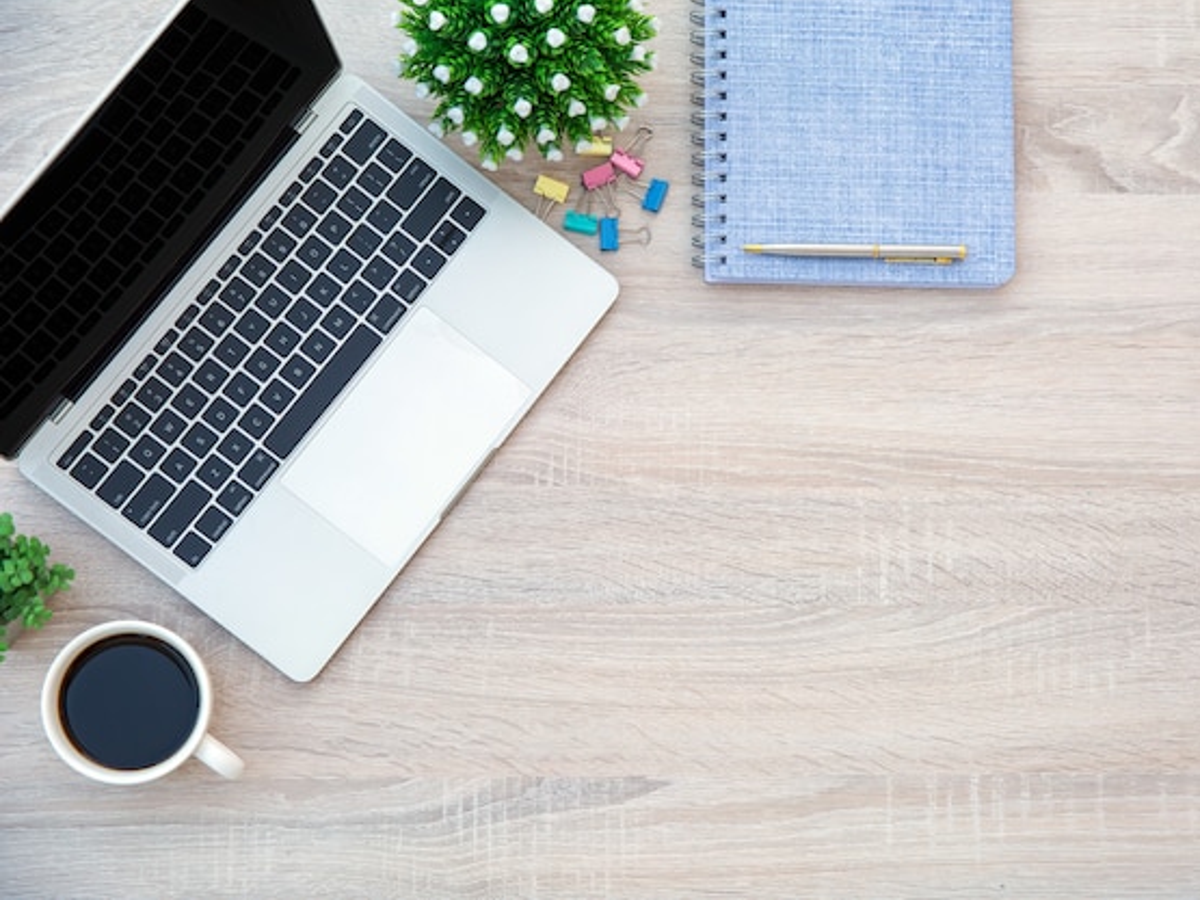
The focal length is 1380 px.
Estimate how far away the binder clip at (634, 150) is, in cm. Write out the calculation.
Opposite edges: (651, 128), (620, 173)
Physical size ≈ 3.7 cm
Apparent size = √((651 − 620)² + (173 − 128)²) = 55 px
Depth = focal length × physical size / apparent size = 1380 × 3.7 / 55 = 92.8 cm
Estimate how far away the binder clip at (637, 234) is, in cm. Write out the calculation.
Opposite edges: (597, 233), (651, 233)
Physical size ≈ 3.7 cm
Apparent size = 651 − 597 = 54 px
Depth = focal length × physical size / apparent size = 1380 × 3.7 / 54 = 94.6 cm
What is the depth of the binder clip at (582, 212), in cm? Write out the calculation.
Opposite edges: (584, 192), (584, 236)
Physical size ≈ 3.0 cm
Apparent size = 236 − 192 = 44 px
Depth = focal length × physical size / apparent size = 1380 × 3.0 / 44 = 94.1 cm
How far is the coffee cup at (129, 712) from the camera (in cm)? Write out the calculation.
Opposite edges: (39, 700), (214, 700)
Physical size ≈ 11.0 cm
Apparent size = 214 − 39 = 175 px
Depth = focal length × physical size / apparent size = 1380 × 11.0 / 175 = 86.7 cm
